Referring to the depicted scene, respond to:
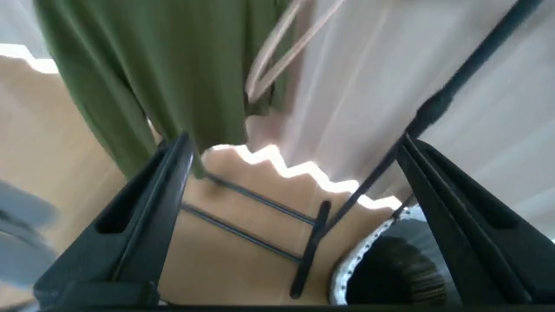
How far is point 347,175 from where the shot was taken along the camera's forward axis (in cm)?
117.3

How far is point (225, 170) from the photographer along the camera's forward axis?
3.627ft

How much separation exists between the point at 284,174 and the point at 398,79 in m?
0.570

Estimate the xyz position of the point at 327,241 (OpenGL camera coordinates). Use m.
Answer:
(0.190, -0.315, -1.044)

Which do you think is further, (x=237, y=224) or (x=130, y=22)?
(x=237, y=224)

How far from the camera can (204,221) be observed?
3.334 ft

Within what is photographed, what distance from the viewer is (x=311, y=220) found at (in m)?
1.060

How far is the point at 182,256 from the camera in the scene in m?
0.961

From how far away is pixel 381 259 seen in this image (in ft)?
3.251

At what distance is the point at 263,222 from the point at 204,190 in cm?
25.1

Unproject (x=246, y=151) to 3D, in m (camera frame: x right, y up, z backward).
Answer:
(-0.120, 0.020, -1.159)

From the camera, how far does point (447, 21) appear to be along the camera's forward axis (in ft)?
1.855

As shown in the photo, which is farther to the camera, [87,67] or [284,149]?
[284,149]

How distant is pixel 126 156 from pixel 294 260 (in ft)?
2.141

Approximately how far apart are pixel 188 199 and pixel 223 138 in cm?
38.8

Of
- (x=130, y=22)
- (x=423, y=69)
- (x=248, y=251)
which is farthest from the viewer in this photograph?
(x=248, y=251)

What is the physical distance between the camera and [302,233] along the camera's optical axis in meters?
1.039

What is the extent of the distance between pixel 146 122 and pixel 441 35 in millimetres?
660

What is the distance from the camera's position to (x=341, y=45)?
676mm

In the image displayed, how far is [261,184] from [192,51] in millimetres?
669

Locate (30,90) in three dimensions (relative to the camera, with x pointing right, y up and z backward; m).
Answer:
(-1.002, 0.268, -1.140)

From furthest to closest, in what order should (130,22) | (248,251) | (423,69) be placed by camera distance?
(248,251) > (423,69) > (130,22)
